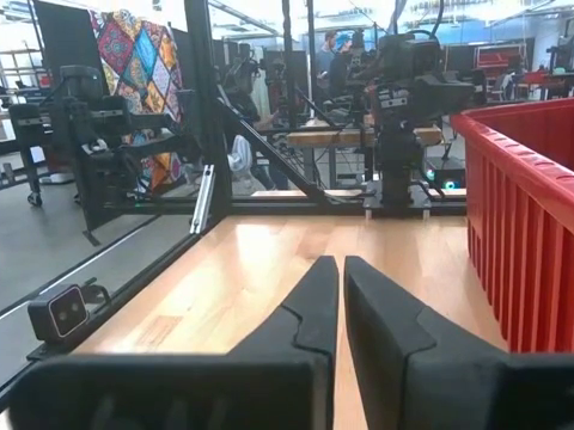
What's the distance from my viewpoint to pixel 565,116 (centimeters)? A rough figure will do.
Approximately 50 cm
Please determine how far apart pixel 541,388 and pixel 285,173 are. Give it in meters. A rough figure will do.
Approximately 0.75 m
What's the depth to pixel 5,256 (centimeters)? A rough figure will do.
Approximately 310 cm
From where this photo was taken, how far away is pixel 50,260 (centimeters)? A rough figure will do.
Approximately 294 cm
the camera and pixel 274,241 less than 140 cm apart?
Yes
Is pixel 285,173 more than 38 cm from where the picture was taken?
Yes
